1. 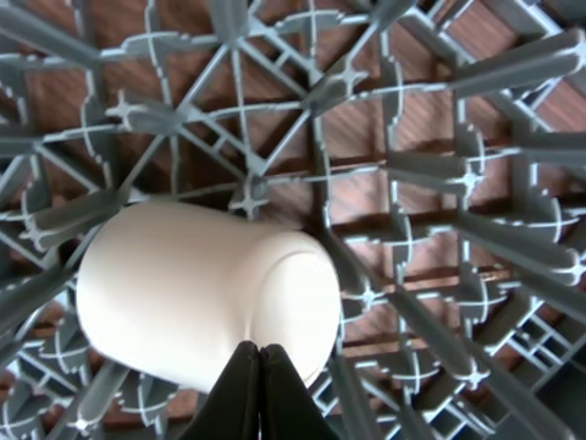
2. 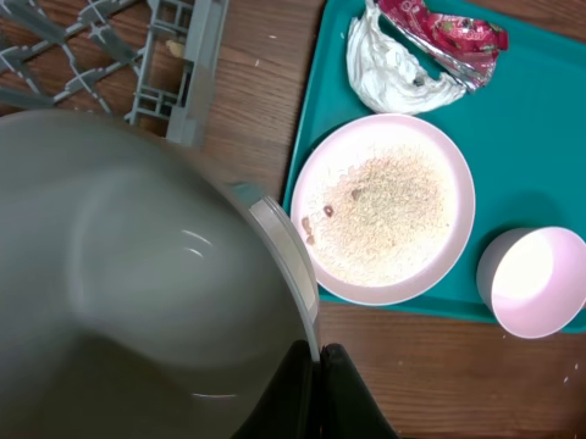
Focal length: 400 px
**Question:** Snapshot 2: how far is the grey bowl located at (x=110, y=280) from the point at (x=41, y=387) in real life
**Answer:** 0.039m.

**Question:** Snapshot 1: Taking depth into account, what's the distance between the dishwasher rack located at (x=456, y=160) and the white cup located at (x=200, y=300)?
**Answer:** 0.100m.

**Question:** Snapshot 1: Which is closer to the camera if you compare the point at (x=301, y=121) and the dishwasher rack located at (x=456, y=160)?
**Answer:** The dishwasher rack located at (x=456, y=160).

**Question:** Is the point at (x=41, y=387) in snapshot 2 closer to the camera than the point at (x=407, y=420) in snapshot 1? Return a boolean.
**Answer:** True

